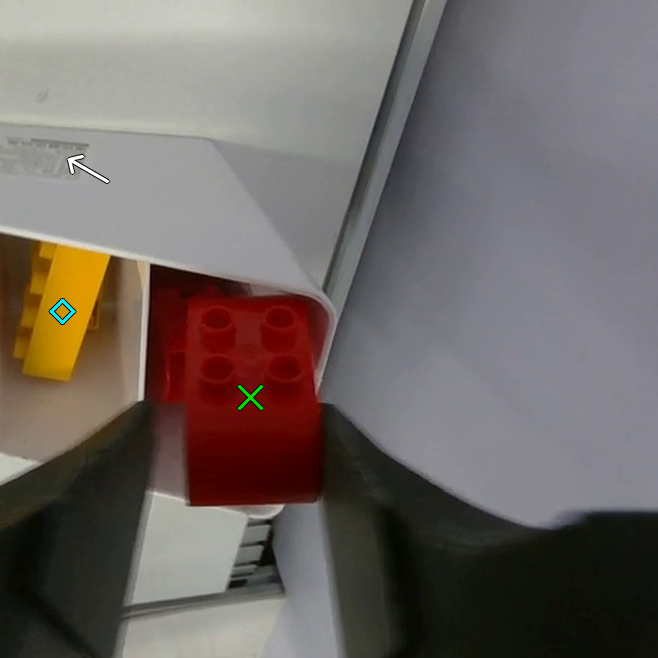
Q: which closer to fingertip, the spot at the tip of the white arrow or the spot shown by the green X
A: The spot shown by the green X.
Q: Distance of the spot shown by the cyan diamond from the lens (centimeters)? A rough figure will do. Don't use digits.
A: Twenty-two centimetres.
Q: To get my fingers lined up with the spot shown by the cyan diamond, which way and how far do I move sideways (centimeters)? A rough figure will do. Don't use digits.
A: Seven centimetres left.
